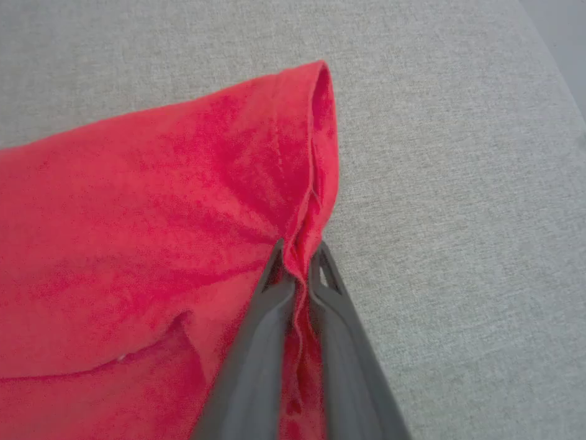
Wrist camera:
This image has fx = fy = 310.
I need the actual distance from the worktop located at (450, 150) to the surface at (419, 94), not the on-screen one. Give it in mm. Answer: ~40 mm.
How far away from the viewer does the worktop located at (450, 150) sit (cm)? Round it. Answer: ~18 cm.
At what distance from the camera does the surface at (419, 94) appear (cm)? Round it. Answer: ~19 cm.
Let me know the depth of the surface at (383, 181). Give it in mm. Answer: ~168 mm.
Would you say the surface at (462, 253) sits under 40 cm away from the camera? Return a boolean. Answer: True
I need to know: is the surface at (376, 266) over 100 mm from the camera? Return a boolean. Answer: True
